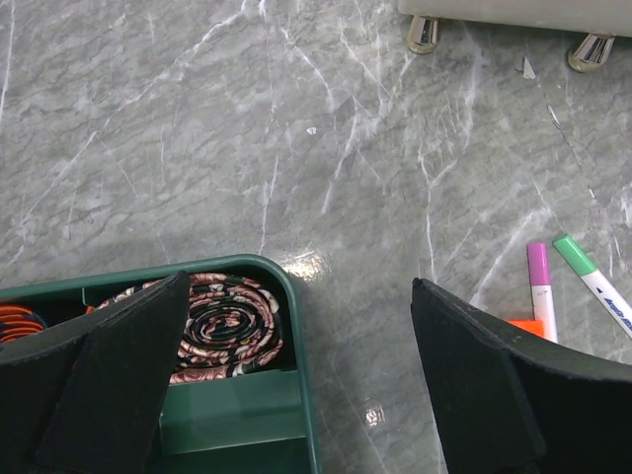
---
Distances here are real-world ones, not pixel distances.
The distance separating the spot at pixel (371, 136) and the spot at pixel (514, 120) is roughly 11.1 centimetres.
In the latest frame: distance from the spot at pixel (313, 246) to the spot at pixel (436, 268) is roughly 9.2 centimetres
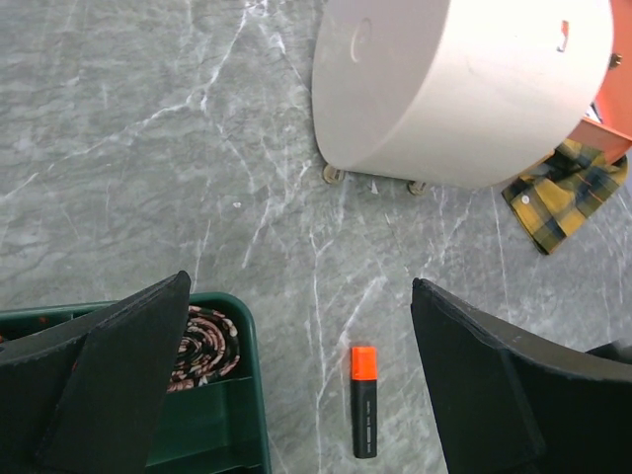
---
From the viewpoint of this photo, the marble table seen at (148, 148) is 37.9 centimetres away.
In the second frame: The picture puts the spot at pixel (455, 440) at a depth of 10.2 centimetres.
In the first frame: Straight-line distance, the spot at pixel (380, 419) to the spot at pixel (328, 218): 14.8 centimetres.
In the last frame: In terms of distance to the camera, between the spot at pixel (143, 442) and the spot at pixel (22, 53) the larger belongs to the spot at pixel (22, 53).
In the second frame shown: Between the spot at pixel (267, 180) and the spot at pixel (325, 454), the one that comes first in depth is the spot at pixel (325, 454).
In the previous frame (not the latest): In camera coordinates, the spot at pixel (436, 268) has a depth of 28.4 centimetres.
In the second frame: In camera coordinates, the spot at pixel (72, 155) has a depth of 34.8 centimetres.
